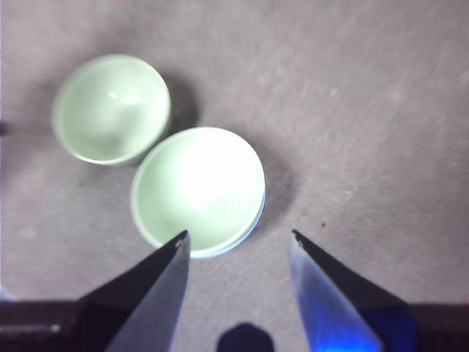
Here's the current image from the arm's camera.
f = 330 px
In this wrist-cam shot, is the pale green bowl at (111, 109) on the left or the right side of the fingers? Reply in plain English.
Relative to my fingers, the pale green bowl at (111, 109) is on my left.
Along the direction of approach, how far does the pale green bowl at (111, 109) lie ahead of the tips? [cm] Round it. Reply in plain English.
Only counting the approach direction, the pale green bowl at (111, 109) is forward of the fingertip plane by 33 cm.
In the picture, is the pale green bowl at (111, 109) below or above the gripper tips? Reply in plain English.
The pale green bowl at (111, 109) appears above the gripper tips in the picture.
